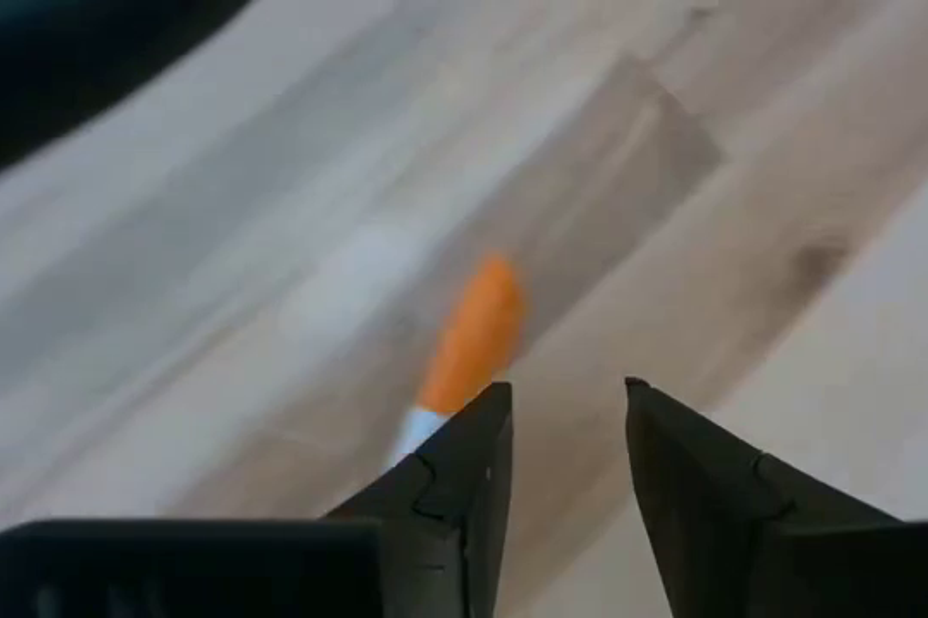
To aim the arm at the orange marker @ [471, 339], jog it 2.3cm to the left and 0.4cm up.
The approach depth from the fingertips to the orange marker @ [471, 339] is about 2.8cm.
